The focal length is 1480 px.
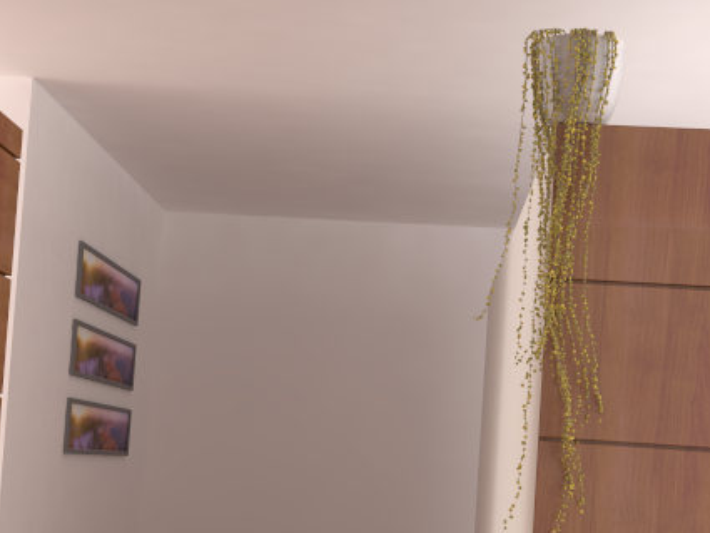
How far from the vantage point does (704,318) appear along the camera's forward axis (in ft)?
12.3

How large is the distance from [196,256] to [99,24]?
376cm

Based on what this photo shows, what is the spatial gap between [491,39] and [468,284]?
374 centimetres

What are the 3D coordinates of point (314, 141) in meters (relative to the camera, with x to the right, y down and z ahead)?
(-0.18, -0.55, 6.54)

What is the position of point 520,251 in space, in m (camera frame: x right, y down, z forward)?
(0.55, -0.05, 5.04)

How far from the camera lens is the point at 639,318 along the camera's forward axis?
3748 millimetres

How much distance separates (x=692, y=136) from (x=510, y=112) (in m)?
2.07

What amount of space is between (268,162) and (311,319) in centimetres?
167

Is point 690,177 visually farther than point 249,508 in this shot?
No

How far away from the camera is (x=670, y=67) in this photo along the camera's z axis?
5101 millimetres

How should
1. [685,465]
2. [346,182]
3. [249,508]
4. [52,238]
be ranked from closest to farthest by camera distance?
[685,465], [52,238], [346,182], [249,508]

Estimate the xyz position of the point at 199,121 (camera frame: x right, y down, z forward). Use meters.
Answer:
(-0.66, -0.61, 6.27)

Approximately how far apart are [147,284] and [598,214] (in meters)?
4.79

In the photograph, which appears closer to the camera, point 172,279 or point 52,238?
point 52,238

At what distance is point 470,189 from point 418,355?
53.9 inches

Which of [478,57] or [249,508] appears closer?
[478,57]

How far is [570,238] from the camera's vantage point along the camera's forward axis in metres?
3.78

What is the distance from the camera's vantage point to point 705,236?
148 inches

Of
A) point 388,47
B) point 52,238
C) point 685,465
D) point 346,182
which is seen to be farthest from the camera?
point 346,182

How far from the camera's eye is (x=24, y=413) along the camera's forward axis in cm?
577

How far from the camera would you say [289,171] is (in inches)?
285

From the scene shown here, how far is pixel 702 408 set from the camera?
3.71m

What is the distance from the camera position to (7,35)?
513 cm
